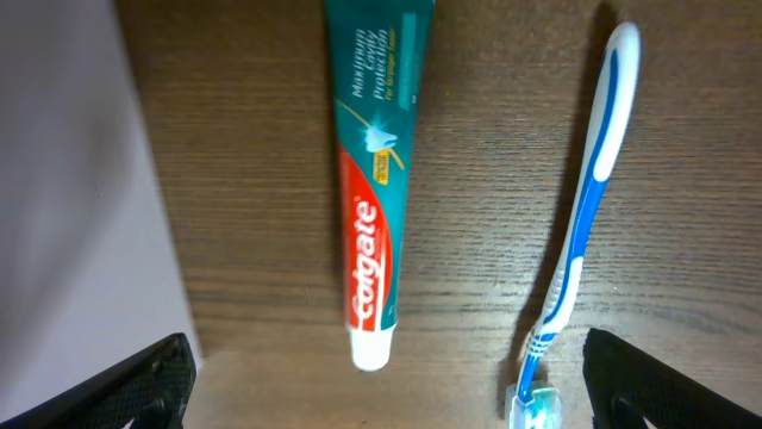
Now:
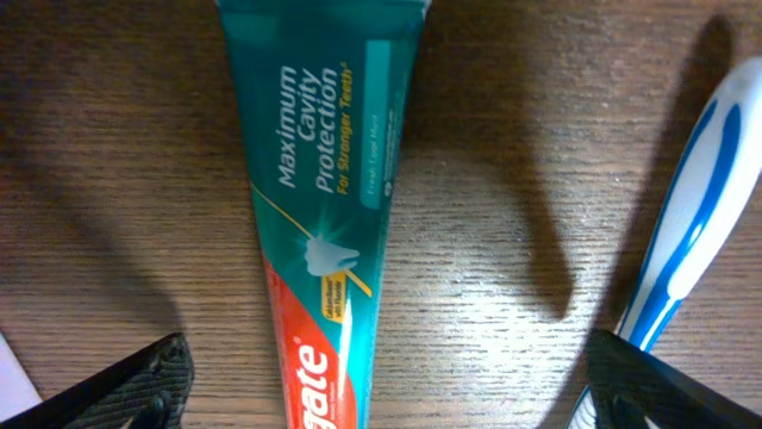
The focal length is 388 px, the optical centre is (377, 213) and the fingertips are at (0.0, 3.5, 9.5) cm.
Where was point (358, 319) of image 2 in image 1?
[396, 184]
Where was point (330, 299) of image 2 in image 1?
[379, 168]
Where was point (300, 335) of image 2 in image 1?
[359, 194]
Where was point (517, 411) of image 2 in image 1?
[507, 293]
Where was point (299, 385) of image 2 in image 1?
[355, 233]
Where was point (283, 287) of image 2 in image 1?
[350, 162]
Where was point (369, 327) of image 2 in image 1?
[403, 191]
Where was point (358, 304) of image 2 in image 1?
[396, 173]
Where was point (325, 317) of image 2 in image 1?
[375, 180]
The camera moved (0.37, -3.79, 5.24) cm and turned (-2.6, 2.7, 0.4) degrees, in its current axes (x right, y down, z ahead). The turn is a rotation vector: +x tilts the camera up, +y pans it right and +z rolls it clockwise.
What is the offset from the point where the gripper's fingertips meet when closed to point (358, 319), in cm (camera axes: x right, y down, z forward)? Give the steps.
Match in image 1: (396, 184)
Lens distortion: small
Without the rotation = (396, 184) rotated by (2.6, -2.7, -0.4) degrees = (377, 166)
Parallax in y = 166 - 319 = -153 px
Pixels from centre = 166 - 213 = -47 px
Depth = (focal length * move down - pixels from centre * move ahead) / parallax = (388 * (-3.79) - (-47) * 5.24) / (-153) = (-1470.52 - (-246.28)) / (-153) = -1224.24 / (-153) = 8.0 cm
Right of the camera = (x - centre x) * depth / focal length = (358 - 377) * 8.0 / 388 = -0.4 cm
Down from the camera = (y - centre y) * depth / focal length = (319 - 213) * 8.0 / 388 = 2.2 cm
From the fingertips = (right, down, depth) - fingertips = (-0.4, 2.2, 8.0) - (0.0, 3.5, 9.5) = (-0.4, -1.3, -1.5) cm
Is that point where the fingertips would close? maybe
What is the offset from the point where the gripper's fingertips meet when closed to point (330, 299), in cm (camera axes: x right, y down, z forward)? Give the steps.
Match in image 1: (379, 168)
Lens distortion: small
Without the rotation = (379, 168) rotated by (2.6, -2.7, -0.4) degrees = (360, 150)
Parallax in y = 150 - 299 = -149 px
Pixels from centre = 150 - 213 = -63 px
Depth = (focal length * move down - pixels from centre * move ahead) / parallax = (388 * (-3.79) - (-63) * 5.24) / (-149) = (-1470.52 - (-330.12)) / (-149) = -1140.4 / (-149) = 7.7 cm
Right of the camera = (x - centre x) * depth / focal length = (330 - 377) * 7.7 / 388 = -0.9 cm
Down from the camera = (y - centre y) * depth / focal length = (299 - 213) * 7.7 / 388 = 1.7 cm
From the fingertips = (right, down, depth) - fingertips = (-0.9, 1.7, 7.7) - (0.0, 3.5, 9.5) = (-0.9, -1.8, -1.8) cm
Is that point where the fingertips would close? no
